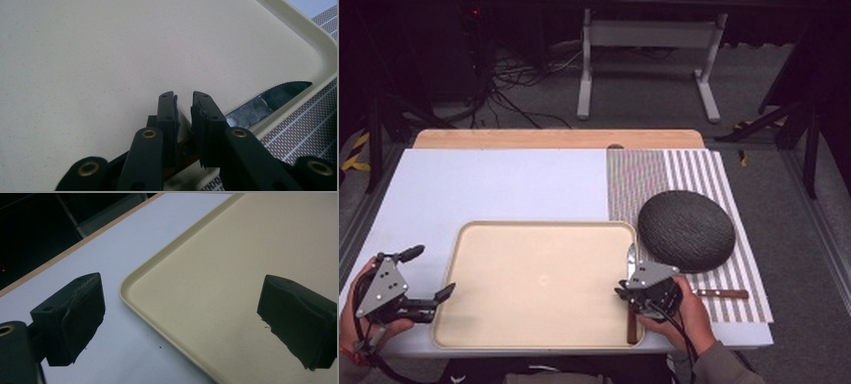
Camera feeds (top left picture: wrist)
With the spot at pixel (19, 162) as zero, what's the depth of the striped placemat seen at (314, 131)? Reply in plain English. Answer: Estimated 3.1 centimetres.
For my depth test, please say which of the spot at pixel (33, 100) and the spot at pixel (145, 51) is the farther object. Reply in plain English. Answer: The spot at pixel (145, 51) is farther.
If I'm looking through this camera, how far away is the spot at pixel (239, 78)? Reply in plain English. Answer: 13.4 centimetres from the camera.
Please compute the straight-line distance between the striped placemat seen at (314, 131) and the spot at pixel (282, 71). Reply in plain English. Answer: approx 5.1 centimetres
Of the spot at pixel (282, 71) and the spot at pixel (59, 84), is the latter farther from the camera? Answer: No.
